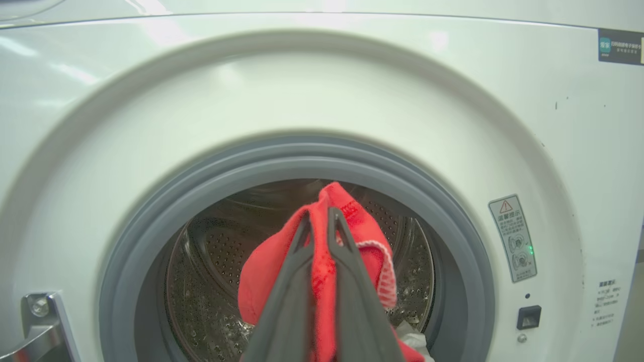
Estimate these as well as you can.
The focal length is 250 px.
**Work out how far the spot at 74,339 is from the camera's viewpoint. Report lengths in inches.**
Close to 7.0 in.

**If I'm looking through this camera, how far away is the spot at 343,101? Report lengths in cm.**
The spot at 343,101 sits about 15.8 cm away.

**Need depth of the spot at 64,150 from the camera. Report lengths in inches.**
Approximately 5.8 in.

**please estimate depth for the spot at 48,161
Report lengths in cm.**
Approximately 14.1 cm.

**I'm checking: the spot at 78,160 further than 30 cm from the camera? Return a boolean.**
false

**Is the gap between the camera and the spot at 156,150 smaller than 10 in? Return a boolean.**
true

